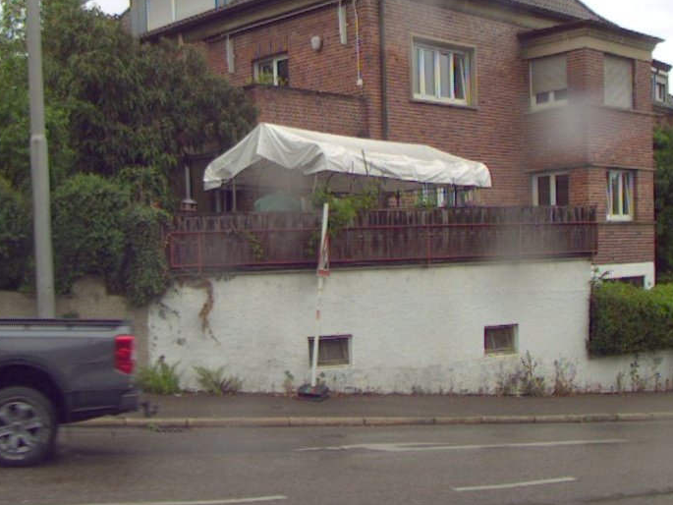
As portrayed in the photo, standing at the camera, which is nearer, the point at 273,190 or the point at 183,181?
the point at 273,190

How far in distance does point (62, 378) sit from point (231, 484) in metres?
6.59

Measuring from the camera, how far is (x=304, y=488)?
15732mm

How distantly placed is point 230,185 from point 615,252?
12.3m

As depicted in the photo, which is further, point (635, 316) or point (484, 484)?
point (635, 316)

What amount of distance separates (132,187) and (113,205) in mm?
2564

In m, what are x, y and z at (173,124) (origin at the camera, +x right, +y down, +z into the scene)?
(-3.20, -2.40, 18.67)

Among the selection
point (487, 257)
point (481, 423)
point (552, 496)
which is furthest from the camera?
point (487, 257)

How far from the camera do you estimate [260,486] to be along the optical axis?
15567 millimetres

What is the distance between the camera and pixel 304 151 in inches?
644

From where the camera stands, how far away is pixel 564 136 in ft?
83.9

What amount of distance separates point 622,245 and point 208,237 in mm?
14903

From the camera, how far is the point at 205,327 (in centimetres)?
1545

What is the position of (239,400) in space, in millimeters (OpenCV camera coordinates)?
(-1563, 2259, 15184)

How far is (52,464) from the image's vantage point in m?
9.05

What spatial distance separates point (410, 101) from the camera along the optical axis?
23055 millimetres

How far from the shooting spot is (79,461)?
9.34 m

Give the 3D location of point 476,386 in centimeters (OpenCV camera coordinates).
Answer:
(244, 228, 1745)

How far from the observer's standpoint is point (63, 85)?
59.7 feet

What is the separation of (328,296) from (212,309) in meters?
1.97

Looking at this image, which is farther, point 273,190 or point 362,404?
point 273,190

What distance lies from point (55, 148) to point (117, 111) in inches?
65.5

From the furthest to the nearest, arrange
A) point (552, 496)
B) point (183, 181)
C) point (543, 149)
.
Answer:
point (543, 149), point (183, 181), point (552, 496)
